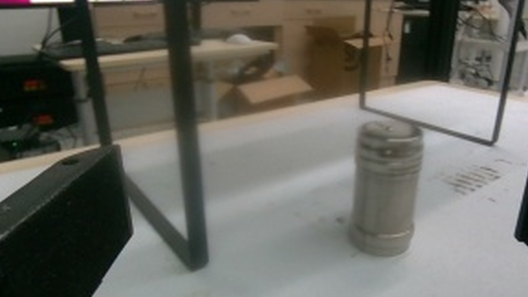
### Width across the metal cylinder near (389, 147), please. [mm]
36mm.

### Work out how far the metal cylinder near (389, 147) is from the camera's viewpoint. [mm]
230mm.

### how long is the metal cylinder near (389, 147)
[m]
0.085m.

